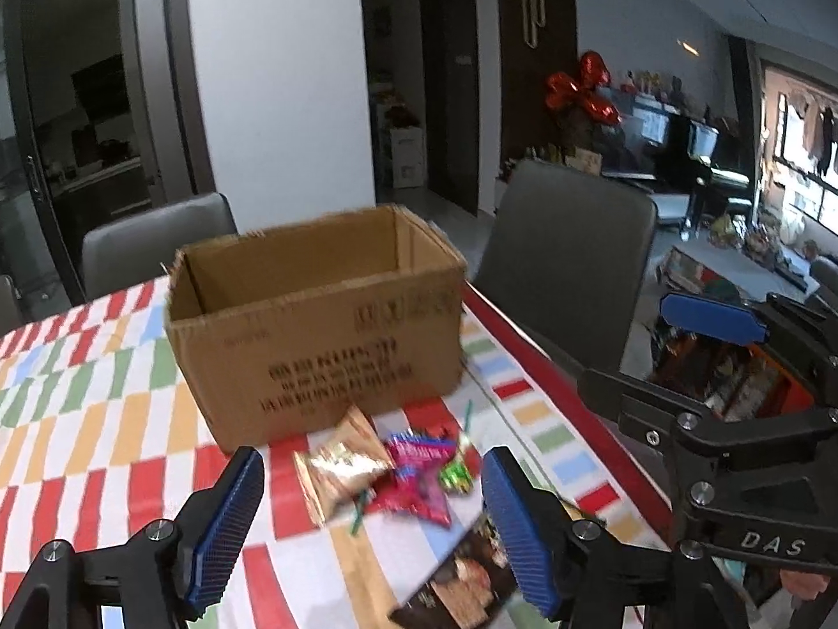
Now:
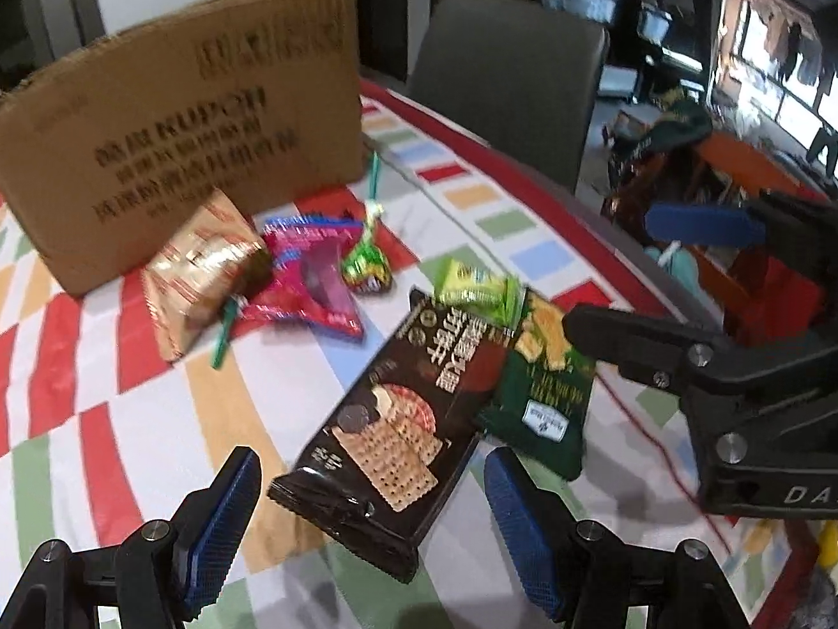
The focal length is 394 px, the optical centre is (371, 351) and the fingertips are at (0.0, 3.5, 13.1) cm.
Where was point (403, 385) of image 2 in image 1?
[473, 559]
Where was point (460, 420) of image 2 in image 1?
[505, 584]
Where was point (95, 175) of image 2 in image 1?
[265, 382]
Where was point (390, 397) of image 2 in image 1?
[464, 565]
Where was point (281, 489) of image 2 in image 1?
[397, 616]
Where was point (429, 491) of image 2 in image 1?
[483, 622]
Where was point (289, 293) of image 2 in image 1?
[407, 496]
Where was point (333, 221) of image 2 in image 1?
[436, 440]
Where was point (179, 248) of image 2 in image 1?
[332, 453]
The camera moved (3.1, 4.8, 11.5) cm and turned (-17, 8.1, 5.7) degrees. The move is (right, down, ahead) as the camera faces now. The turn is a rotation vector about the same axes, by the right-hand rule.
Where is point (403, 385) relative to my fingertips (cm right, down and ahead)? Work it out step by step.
In image 1: (473, 559)
Lens distortion: too large to triangulate
Depth by eye ≈ 16.1 cm
Right of the camera = (x - centre x) × depth / focal length = (403 - 371) × 16.1 / 394 = 1.3 cm
Down from the camera = (y - centre y) × depth / focal length = (385 - 351) × 16.1 / 394 = 1.4 cm
From the fingertips = (right, down, depth) - fingertips = (1.3, 1.4, 16.1) - (0.0, 3.5, 13.1) = (1.3, -2.1, 3.0) cm
Between the fingers? no
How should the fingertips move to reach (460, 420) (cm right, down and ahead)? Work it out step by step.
In image 1: (505, 584)
Lens distortion: too large to triangulate
Depth by eye ≈ 15.3 cm
Right of the camera = (x - centre x) × depth / focal length = (460 - 371) × 15.3 / 394 = 3.5 cm
Down from the camera = (y - centre y) × depth / focal length = (420 - 351) × 15.3 / 394 = 2.7 cm
From the fingertips = (right, down, depth) - fingertips = (3.5, 2.7, 15.3) - (0.0, 3.5, 13.1) = (3.5, -0.8, 2.2) cm
Between the fingers? no
